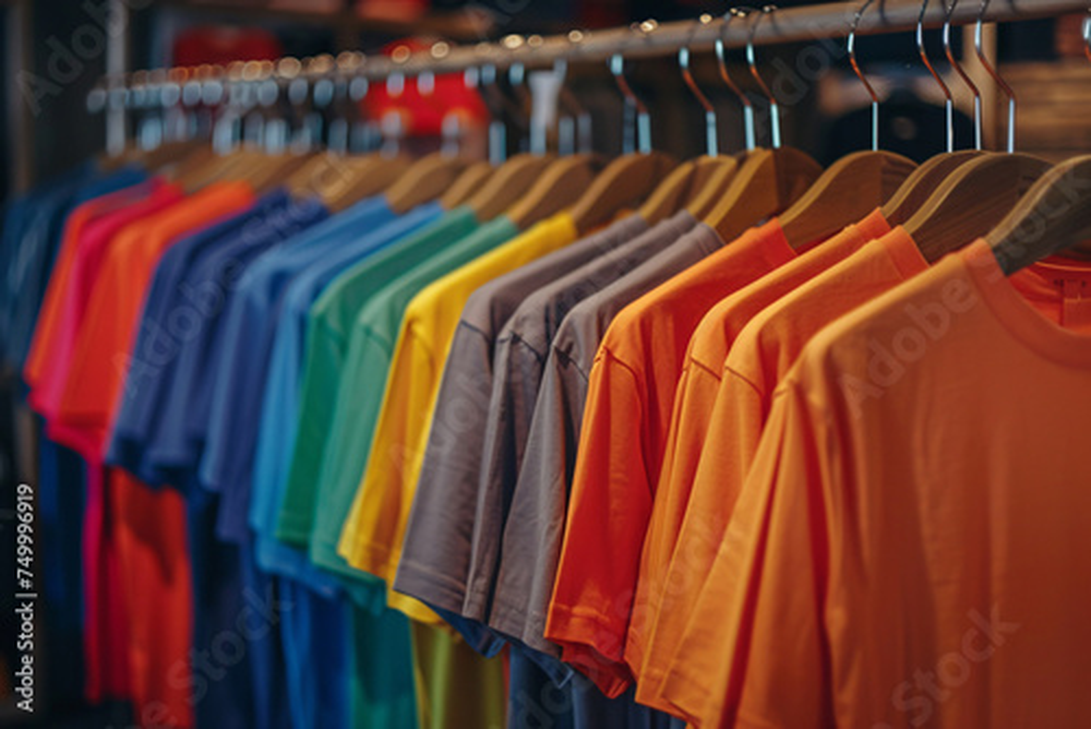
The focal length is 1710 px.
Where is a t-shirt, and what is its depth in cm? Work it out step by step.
Pixel: (90, 483)
Endpoints: (86, 225), (94, 697)
Size in pixels = sqrt((94 - 86)^2 + (697 - 225)^2) = 472 px
Physical size ≈ 51.3 cm
Distance = focal length * physical size / size in pixels = 1710 * 51.3 / 472 = 185.9 cm
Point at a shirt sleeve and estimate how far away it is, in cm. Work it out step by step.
Pixel: (605, 527)
Endpoints: (601, 684), (614, 356)
Size in pixels = sqrt((614 - 601)^2 + (684 - 356)^2) = 328 px
Physical size ≈ 22.3 cm
Distance = focal length * physical size / size in pixels = 1710 * 22.3 / 328 = 116.3 cm
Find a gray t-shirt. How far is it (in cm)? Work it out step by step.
Pixel: (564, 439)
Endpoints: (498, 627), (699, 225)
Size in pixels = sqrt((699 - 498)^2 + (627 - 225)^2) = 449 px
Physical size ≈ 31.6 cm
Distance = focal length * physical size / size in pixels = 1710 * 31.6 / 449 = 120.3 cm
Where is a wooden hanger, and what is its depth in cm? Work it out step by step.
Pixel: (762, 171)
Endpoints: (756, 223), (771, 9)
Size in pixels = sqrt((771 - 756)^2 + (223 - 9)^2) = 215 px
Physical size ≈ 16.2 cm
Distance = focal length * physical size / size in pixels = 1710 * 16.2 / 215 = 128.8 cm
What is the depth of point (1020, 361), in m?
1.09
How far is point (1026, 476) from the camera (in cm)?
109.2
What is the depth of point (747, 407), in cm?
108.6
